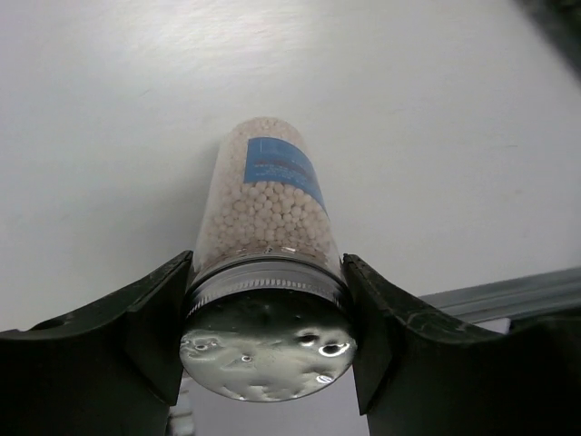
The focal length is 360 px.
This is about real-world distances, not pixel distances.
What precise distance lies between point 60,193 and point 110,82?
0.097 metres

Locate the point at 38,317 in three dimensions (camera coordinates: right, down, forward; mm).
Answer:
(-214, 84, 307)

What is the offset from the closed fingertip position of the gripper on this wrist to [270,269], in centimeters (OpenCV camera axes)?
(0.2, -0.3, -4.8)

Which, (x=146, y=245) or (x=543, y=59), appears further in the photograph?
(x=543, y=59)

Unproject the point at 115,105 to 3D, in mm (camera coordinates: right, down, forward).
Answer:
(-129, -89, 272)

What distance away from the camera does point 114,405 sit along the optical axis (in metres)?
0.076

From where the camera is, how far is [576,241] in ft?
1.376

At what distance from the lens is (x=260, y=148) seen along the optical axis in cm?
17.1

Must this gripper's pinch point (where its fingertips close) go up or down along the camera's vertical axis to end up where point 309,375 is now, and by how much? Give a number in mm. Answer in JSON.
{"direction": "down", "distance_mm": 33}

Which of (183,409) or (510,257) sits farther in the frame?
(510,257)

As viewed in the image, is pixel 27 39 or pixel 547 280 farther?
pixel 547 280

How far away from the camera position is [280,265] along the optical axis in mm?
103

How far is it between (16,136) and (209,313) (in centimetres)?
26.1

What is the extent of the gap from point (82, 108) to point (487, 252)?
0.417 m

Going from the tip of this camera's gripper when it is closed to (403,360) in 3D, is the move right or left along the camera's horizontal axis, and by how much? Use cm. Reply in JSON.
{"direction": "right", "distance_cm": 3.0}

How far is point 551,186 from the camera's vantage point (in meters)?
0.387

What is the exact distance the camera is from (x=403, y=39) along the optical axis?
0.304 m

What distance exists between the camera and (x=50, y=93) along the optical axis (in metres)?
0.260

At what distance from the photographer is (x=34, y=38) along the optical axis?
0.248 metres

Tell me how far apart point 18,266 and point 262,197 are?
267 mm

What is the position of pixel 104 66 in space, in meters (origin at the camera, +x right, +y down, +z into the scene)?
(-0.133, -0.115, 0.263)

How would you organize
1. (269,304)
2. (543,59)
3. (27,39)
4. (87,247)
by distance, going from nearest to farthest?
(269,304), (27,39), (87,247), (543,59)

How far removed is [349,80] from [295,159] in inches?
6.76

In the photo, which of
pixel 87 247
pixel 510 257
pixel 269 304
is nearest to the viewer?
pixel 269 304

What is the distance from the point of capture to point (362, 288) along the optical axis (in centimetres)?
10.8

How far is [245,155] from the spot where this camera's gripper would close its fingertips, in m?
0.054

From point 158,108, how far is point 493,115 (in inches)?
12.24
